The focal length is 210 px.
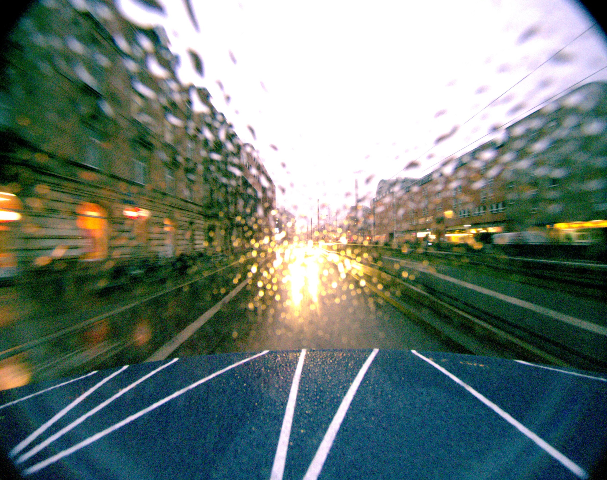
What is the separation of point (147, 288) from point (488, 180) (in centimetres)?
5256

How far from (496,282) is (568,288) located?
1.80 metres

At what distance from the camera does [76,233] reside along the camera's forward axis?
32.1 feet

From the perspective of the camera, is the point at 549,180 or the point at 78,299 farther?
the point at 78,299

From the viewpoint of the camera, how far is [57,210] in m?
9.01

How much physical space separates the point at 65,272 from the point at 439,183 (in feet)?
216

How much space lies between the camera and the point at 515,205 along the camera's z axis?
111ft

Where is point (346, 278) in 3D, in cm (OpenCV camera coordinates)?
(176, 151, 887)

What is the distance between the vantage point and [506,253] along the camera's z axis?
1451 centimetres

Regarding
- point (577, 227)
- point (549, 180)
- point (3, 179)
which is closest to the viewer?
point (549, 180)

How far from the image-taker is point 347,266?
1214 centimetres

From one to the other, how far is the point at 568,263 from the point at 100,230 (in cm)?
2473

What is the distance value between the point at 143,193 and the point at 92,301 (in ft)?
31.5

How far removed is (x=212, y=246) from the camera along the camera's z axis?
24252mm

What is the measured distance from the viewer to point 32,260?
27.2ft

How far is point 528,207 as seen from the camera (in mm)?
31766

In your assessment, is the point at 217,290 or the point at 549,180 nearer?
the point at 549,180

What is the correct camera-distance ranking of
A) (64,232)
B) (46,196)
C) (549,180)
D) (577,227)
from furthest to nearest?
1. (577,227)
2. (64,232)
3. (46,196)
4. (549,180)

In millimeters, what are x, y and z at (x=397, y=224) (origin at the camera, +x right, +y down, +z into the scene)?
(34620, -6756, 79104)

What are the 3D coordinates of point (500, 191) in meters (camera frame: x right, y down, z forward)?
(33.95, -8.88, 37.05)

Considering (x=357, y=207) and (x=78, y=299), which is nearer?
(x=78, y=299)

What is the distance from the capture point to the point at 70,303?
6.34m

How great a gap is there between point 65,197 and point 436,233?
5463cm
